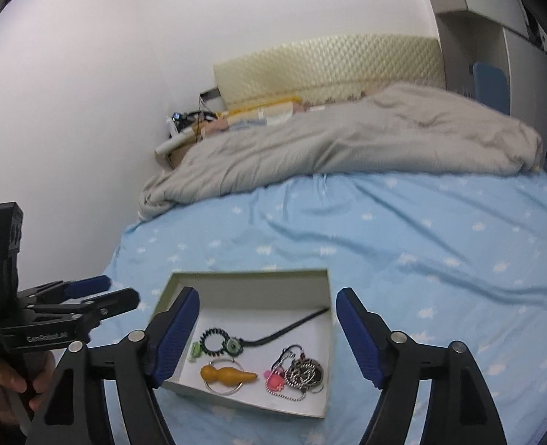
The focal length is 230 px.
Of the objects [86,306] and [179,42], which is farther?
[179,42]

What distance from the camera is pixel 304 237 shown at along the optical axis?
1.571 ft

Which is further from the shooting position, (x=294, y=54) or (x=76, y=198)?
(x=294, y=54)

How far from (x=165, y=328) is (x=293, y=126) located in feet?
3.44

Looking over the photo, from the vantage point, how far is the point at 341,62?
1256mm

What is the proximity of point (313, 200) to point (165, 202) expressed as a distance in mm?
511

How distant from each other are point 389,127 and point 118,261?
3.440ft

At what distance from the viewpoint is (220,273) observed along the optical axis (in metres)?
0.32

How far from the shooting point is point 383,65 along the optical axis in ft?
3.90

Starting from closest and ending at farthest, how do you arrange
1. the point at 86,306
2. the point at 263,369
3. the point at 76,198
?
the point at 86,306, the point at 263,369, the point at 76,198

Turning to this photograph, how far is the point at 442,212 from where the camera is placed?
41.8 cm

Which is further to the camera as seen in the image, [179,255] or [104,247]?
[104,247]

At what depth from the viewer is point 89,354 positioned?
2.26 inches

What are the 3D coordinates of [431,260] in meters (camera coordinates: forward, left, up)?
(0.336, -0.284, -0.065)

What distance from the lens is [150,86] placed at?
1346 millimetres

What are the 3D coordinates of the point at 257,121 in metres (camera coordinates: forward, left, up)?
(1.297, 0.094, 0.612)

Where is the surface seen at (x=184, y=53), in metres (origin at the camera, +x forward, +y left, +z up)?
(1.391, 0.707, 1.396)

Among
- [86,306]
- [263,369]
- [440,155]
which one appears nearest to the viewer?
[86,306]

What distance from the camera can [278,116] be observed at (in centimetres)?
126.7

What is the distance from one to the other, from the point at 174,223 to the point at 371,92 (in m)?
1.46

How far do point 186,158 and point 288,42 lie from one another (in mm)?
1171

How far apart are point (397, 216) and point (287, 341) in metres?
0.35

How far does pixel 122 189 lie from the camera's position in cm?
115.1
